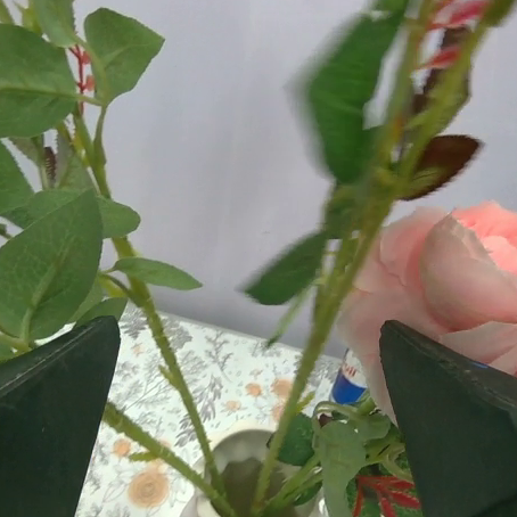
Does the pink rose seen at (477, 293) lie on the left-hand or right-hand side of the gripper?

Right

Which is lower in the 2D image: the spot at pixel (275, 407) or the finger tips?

The spot at pixel (275, 407)

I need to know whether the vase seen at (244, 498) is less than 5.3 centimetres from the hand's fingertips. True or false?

False

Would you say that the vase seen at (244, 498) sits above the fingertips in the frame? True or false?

False

